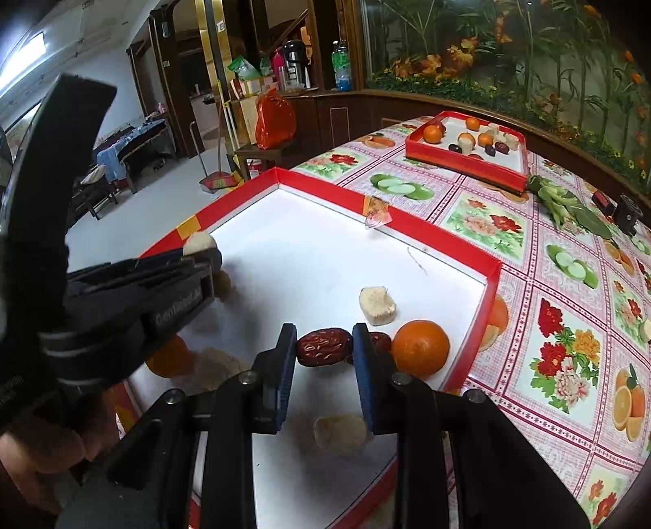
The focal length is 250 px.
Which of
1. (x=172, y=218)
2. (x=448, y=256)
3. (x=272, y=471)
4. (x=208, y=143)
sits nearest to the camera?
(x=272, y=471)

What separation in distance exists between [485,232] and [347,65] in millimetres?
1320

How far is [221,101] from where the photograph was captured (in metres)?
1.525

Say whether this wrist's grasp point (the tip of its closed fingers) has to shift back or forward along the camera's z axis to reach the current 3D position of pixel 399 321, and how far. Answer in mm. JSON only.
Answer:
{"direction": "forward", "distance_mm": 35}

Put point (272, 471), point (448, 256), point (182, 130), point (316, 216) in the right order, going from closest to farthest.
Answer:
point (272, 471) → point (448, 256) → point (316, 216) → point (182, 130)

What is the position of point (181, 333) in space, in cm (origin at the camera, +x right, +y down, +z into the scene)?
(-10.8, 4.9, 16.6)

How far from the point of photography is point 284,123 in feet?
4.051

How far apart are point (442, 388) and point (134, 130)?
4054mm

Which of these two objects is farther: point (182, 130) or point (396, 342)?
point (182, 130)

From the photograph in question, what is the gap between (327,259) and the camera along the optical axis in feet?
0.682

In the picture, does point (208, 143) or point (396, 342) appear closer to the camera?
point (396, 342)

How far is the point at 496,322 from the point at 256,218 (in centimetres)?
24.6

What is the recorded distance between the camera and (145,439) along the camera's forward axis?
0.044m

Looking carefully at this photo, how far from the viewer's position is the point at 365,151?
14.47 inches

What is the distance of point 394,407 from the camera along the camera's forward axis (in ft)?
0.215

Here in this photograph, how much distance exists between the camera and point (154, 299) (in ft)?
0.219

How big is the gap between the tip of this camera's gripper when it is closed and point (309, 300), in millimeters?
55

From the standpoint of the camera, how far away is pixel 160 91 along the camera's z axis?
2690 millimetres

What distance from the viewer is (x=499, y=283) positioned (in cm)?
17.9

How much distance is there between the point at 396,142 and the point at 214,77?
204.7 centimetres

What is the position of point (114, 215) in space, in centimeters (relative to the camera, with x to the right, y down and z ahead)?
(-245.3, -62.4, 216.0)

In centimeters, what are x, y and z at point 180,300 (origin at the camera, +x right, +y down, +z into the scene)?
(-5.3, 1.2, 8.2)

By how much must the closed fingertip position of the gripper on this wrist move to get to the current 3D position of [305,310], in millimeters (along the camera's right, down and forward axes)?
(-13, -7, 46)

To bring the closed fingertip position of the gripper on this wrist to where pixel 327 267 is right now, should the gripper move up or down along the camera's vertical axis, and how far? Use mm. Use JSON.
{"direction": "up", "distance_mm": 37}

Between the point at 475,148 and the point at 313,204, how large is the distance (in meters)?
0.353

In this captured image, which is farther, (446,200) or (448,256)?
(446,200)

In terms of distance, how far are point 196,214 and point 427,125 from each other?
0.422 metres
